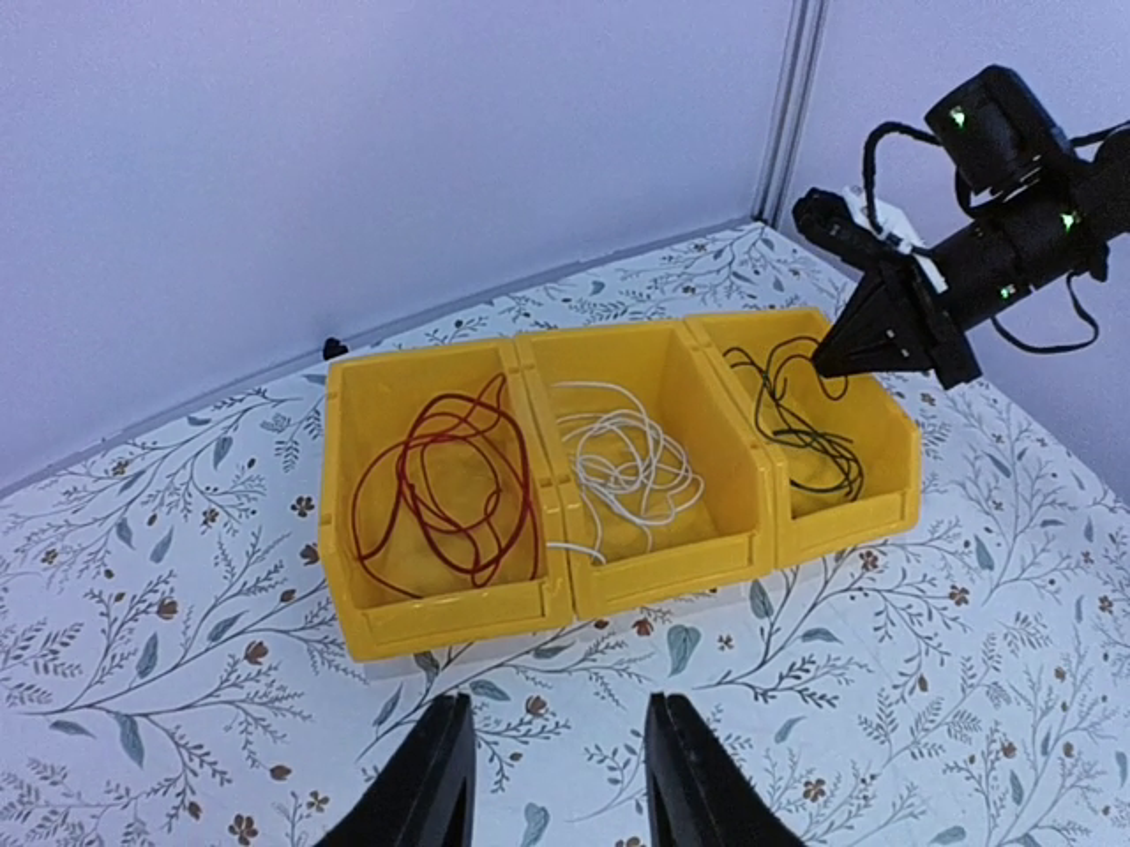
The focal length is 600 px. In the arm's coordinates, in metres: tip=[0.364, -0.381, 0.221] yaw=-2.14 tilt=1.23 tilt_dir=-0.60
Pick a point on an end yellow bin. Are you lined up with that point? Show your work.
End yellow bin: pixel (375, 396)
Where the gripper would land, going straight down: (531, 833)
Offset right in the image ≈ -0.107 m
Offset up in the image ≈ 0.244 m
Image right, in the arm's axes = (cos(yaw), sin(yaw)) = (cos(-2.14), sin(-2.14)) = (-0.539, -0.842)
Image up, in the arm's axes = (-sin(yaw), cos(yaw)) = (0.842, -0.539)
Move = offset right · image right + offset up · image up = -0.107 · (-0.539, -0.842) + 0.244 · (0.842, -0.539) = (0.263, -0.041) m
New position = tip + move = (0.364, -0.381) + (0.263, -0.041) = (0.627, -0.422) m
Length of the move = √(0.263² + (-0.041)²) = 0.266 m
Lined up (within 0.02 m)? 0.266 ≥ 0.02, so no
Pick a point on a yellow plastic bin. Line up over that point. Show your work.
Yellow plastic bin: pixel (818, 524)
Where the gripper would land, going straight down: (531, 833)
Offset right in the image ≈ 0.167 m
Offset up in the image ≈ 0.160 m
Image right, in the arm's axes = (cos(yaw), sin(yaw)) = (cos(-2.14), sin(-2.14)) = (-0.539, -0.842)
Image up, in the arm's axes = (-sin(yaw), cos(yaw)) = (0.842, -0.539)
Move = offset right · image right + offset up · image up = 0.167 · (-0.539, -0.842) + 0.160 · (0.842, -0.539) = (0.045, -0.227) m
New position = tip + move = (0.364, -0.381) + (0.045, -0.227) = (0.409, -0.608) m
Length of the move = √(0.045² + (-0.227)²) = 0.231 m
Lined up already (within 0.02 m)? 0.231 ≥ 0.02, so no
